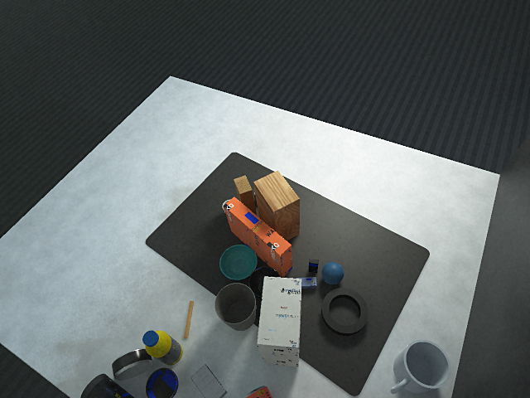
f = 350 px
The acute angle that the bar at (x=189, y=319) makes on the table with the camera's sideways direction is 88°.
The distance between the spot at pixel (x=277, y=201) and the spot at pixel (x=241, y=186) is 5.4 inches.
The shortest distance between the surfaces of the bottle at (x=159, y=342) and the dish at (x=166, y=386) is 0.4 inches.
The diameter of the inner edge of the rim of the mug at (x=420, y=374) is 3.2 inches.
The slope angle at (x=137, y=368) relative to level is 89°.
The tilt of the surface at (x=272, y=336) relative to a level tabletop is 0°.
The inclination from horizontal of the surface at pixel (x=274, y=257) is 90°.
